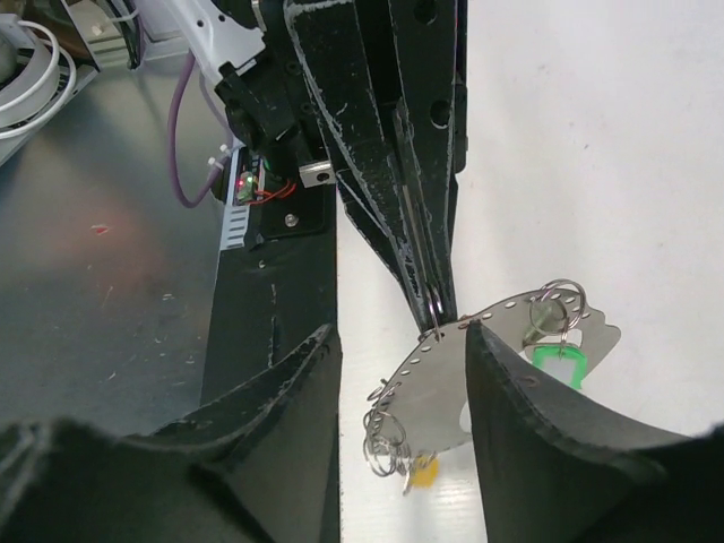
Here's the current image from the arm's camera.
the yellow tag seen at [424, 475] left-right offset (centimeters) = right: 1.5
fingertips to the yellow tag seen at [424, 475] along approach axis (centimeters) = 4.1
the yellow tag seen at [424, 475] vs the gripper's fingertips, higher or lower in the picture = lower
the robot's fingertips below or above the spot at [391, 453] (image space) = above
